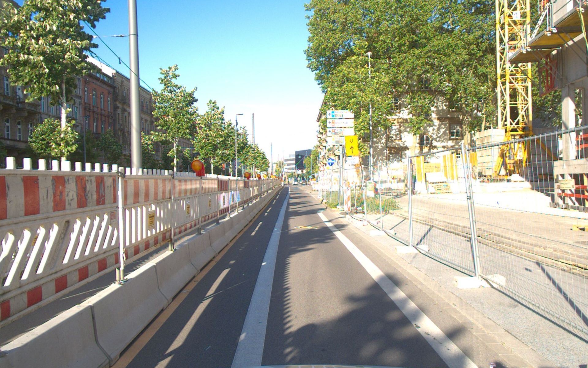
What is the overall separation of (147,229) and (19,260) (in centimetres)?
276

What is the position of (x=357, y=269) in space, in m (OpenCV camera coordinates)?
(1.06, 1.53, 8.98)

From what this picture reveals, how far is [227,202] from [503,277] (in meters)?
7.34

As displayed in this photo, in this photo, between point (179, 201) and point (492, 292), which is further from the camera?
point (179, 201)

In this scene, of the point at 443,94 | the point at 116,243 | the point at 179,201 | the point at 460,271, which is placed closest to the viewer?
the point at 116,243

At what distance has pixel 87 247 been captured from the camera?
13.5 ft

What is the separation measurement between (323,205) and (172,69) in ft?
47.7

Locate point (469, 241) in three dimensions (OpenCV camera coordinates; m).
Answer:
(4.23, 1.42, 12.27)

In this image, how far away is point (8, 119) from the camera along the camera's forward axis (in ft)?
166

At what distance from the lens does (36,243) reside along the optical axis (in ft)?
10.6

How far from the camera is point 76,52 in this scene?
32.4ft

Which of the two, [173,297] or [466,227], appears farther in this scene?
[466,227]

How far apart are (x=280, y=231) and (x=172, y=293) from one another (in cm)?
965

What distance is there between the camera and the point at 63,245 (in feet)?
12.0

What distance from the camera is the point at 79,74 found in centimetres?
1015

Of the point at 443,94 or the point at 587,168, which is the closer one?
the point at 587,168

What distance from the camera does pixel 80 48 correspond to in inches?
387

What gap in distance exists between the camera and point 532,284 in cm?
730

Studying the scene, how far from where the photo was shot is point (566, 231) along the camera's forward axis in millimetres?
12473

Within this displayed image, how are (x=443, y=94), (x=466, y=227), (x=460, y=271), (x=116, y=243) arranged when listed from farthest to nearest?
1. (x=443, y=94)
2. (x=466, y=227)
3. (x=460, y=271)
4. (x=116, y=243)

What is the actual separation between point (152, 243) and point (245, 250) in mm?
5429

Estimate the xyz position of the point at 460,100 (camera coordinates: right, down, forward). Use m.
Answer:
(17.50, -8.27, 53.51)

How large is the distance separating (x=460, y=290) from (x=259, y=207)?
19.3 m
